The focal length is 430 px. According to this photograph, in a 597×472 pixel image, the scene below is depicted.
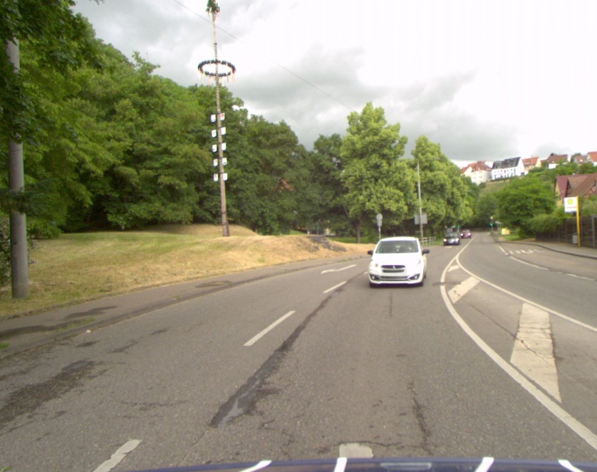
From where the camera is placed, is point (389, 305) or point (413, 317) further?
point (389, 305)

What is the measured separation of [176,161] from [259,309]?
100.0 feet

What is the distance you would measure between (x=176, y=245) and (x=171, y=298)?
49.4ft

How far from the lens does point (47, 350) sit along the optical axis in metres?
7.18

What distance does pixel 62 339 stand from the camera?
7611 mm

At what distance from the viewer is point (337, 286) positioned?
1413cm

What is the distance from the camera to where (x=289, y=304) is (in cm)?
1096

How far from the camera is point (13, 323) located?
9.27 metres

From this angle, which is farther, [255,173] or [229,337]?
[255,173]

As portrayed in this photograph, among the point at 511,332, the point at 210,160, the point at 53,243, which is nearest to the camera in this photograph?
the point at 511,332

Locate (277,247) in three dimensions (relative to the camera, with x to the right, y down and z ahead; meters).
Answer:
(-1.13, 0.70, 27.08)

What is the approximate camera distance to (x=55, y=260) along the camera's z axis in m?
18.6

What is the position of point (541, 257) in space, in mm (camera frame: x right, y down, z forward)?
(13946, 1207, 23225)

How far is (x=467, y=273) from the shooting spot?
53.6ft

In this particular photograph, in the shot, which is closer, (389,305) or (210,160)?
(389,305)

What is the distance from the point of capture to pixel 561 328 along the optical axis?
272 inches

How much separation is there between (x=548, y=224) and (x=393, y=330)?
37578mm

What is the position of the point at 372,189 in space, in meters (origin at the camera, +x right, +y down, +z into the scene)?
(7.89, -4.79, 44.21)

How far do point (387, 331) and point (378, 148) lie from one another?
3817 centimetres

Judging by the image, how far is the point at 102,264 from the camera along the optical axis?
17917mm

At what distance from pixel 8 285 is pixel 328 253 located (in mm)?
20811

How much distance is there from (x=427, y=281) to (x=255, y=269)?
8.91 metres

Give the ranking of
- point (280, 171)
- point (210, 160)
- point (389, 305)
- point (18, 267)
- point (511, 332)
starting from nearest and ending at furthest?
1. point (511, 332)
2. point (389, 305)
3. point (18, 267)
4. point (210, 160)
5. point (280, 171)
